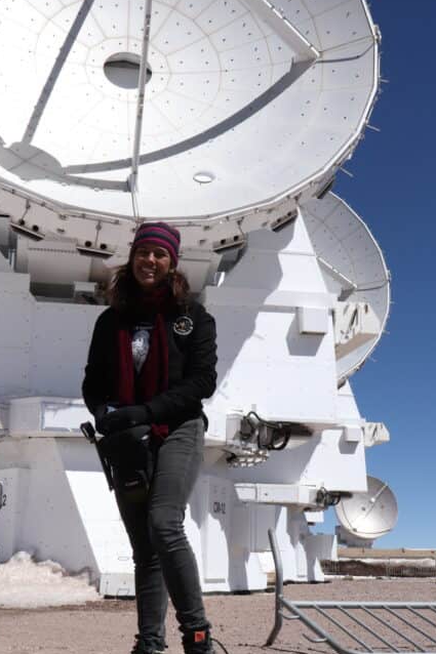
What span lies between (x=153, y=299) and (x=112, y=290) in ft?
0.70

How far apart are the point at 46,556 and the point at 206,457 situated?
3561 mm

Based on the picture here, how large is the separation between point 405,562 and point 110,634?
3497cm

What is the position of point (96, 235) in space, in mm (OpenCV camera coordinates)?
(-1789, -1355, 14032)

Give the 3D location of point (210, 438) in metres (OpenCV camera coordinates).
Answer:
(-0.12, 1.86, 15.88)

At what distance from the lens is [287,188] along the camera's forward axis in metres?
14.7

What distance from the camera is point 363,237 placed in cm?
2799

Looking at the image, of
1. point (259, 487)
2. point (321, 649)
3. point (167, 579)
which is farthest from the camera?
point (259, 487)

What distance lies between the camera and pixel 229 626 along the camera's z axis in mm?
8562

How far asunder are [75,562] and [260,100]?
27.2ft

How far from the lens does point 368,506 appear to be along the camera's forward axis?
35.8 meters

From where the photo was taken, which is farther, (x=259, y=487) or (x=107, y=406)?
(x=259, y=487)

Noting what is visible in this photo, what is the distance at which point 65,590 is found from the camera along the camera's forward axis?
13.6m

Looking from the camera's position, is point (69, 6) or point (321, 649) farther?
point (69, 6)

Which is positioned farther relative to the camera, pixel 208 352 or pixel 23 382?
pixel 23 382

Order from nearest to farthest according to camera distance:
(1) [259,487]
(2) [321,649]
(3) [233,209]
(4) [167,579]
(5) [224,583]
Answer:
(4) [167,579], (2) [321,649], (3) [233,209], (5) [224,583], (1) [259,487]

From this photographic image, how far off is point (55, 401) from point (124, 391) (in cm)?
1052

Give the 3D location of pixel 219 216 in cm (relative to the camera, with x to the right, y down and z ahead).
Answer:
(1, -162, 1403)

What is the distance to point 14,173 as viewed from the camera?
14015mm

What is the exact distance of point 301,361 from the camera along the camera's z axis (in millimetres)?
17120

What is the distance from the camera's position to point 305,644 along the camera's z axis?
6780 millimetres

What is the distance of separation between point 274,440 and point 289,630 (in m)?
9.20

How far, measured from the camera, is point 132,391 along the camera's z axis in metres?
4.40
